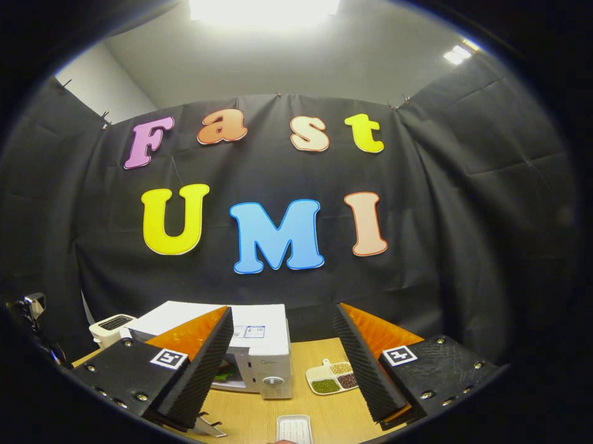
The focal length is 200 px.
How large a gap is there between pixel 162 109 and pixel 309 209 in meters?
1.04

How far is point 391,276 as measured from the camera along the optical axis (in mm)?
797

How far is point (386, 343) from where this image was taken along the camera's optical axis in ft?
0.28

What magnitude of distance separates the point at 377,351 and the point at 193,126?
1071 mm

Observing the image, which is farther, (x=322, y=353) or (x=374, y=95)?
(x=374, y=95)

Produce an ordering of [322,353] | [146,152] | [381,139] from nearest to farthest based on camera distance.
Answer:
[322,353] → [146,152] → [381,139]

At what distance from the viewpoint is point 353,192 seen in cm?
84.1

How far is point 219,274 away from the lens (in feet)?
2.35

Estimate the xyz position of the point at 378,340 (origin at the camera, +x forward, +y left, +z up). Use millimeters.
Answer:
(89, -51, -78)

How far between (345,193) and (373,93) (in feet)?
6.83

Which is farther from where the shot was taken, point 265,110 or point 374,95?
point 374,95

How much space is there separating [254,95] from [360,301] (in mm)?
1274

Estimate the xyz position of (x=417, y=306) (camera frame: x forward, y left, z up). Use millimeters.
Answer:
(749, -602, -460)

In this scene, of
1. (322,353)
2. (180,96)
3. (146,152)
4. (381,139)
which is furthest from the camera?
(180,96)

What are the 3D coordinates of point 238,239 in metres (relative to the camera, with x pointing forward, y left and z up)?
(0.748, 0.227, -0.078)

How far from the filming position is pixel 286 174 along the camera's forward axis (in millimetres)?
808

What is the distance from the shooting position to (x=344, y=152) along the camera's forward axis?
2.845 feet

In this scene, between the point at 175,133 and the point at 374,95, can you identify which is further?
the point at 374,95

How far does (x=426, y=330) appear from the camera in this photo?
0.69 meters

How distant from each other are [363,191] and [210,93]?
2151mm

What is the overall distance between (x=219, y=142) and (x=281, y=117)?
13.13 inches

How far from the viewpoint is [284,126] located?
2.756 ft

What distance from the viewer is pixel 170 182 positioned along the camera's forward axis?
2.358ft
